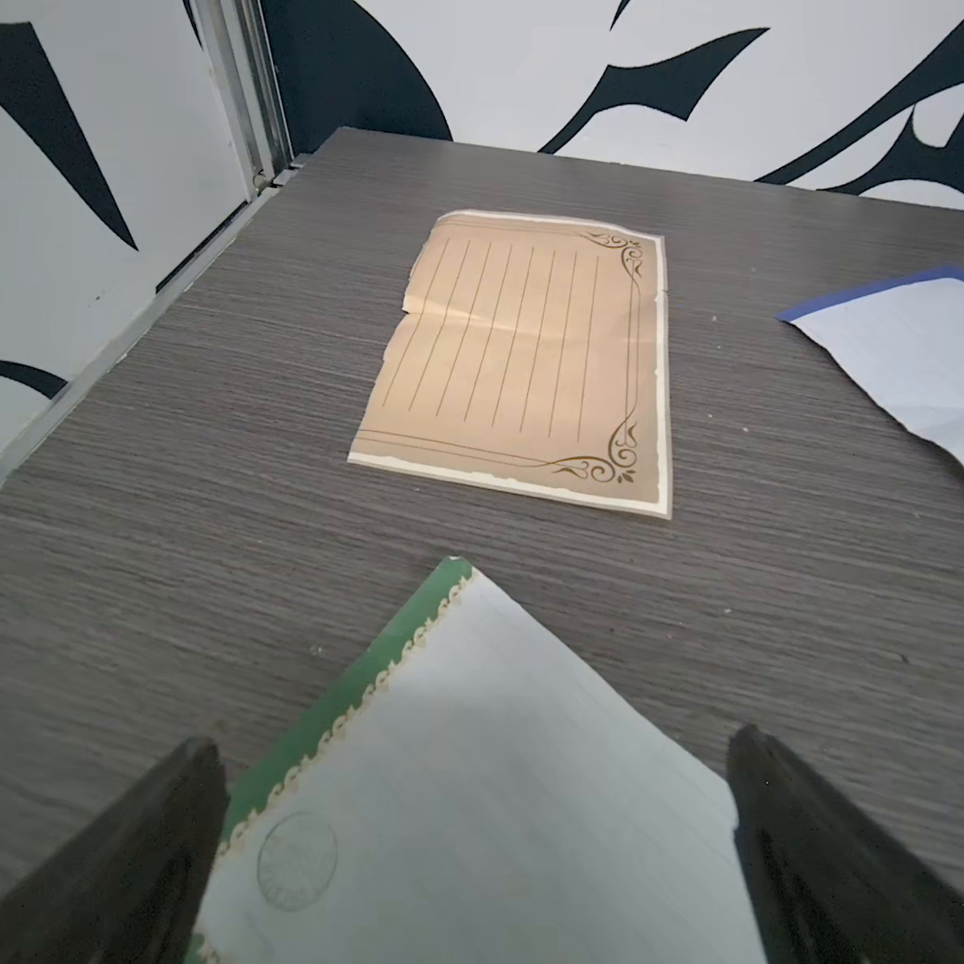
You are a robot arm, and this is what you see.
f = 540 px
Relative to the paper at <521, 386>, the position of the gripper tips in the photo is lower.
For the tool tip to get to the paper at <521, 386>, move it 0.02 m to the right, 0.01 m up and 0.16 m forward.
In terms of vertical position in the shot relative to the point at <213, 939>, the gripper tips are further up.
